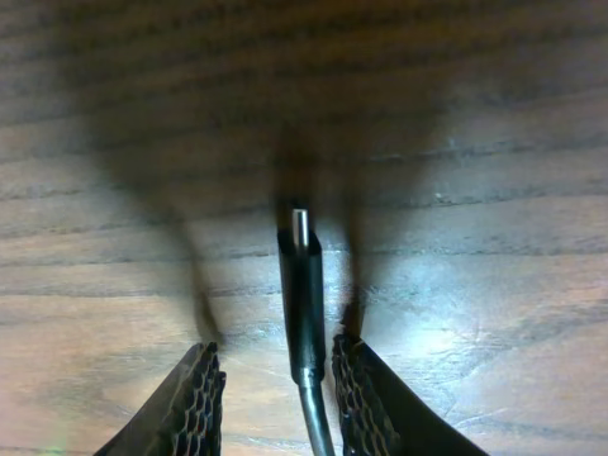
Point column 94, row 310 lies at roughly 9 cm from the camera.
The segment joining point column 483, row 241 and point column 46, row 202 has a length of 8 cm.
Point column 483, row 241 sits 8 cm from the camera.
The estimated depth of point column 383, row 288 from the camera is 8 cm.
Point column 79, row 110 is at a depth of 6 cm.
